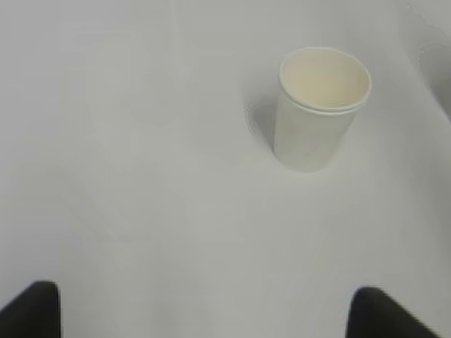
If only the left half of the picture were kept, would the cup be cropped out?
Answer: Yes.
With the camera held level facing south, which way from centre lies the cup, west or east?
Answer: West.
